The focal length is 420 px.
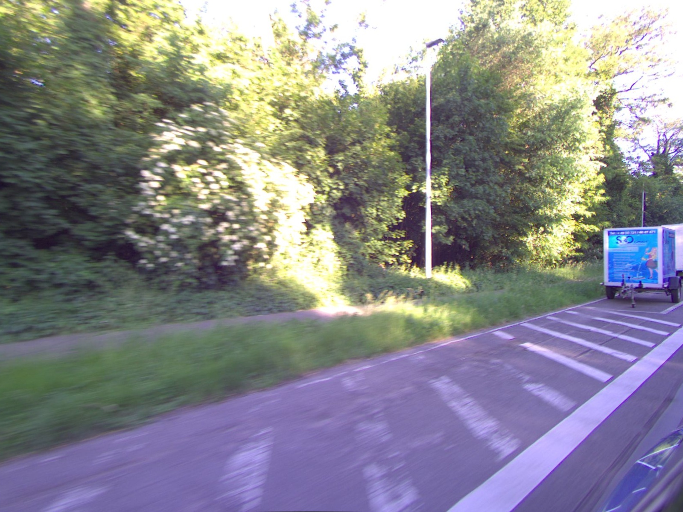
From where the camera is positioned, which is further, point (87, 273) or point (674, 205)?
point (674, 205)

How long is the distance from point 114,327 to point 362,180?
430 inches

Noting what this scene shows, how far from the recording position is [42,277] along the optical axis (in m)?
7.14

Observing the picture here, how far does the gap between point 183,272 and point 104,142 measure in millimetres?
3350

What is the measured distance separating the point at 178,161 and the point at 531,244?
23007 millimetres

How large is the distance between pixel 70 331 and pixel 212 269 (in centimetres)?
371

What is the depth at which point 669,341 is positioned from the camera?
7266mm

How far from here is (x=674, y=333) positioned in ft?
26.0

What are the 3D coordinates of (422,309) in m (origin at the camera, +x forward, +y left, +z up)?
(8.86, -1.65, -1.04)

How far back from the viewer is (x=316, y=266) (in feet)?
44.8

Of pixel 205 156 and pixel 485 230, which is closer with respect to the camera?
pixel 205 156

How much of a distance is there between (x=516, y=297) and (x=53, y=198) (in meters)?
10.2

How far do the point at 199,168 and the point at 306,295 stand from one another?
14.1 feet

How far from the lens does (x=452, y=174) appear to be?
19.9 metres

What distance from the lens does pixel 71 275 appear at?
7.32 m

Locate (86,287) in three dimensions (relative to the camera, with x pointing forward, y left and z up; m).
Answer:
(7.57, 4.77, -0.57)

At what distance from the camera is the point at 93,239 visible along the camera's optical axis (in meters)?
7.87

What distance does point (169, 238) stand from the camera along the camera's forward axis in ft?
26.1

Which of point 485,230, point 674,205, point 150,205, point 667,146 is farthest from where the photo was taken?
point 667,146

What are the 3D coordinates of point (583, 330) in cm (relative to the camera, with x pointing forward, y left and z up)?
(816, -442, -132)

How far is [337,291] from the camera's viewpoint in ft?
37.5

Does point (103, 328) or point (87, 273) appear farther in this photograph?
point (87, 273)

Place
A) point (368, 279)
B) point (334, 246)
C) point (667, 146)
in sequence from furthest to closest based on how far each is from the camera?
point (667, 146) > point (334, 246) > point (368, 279)
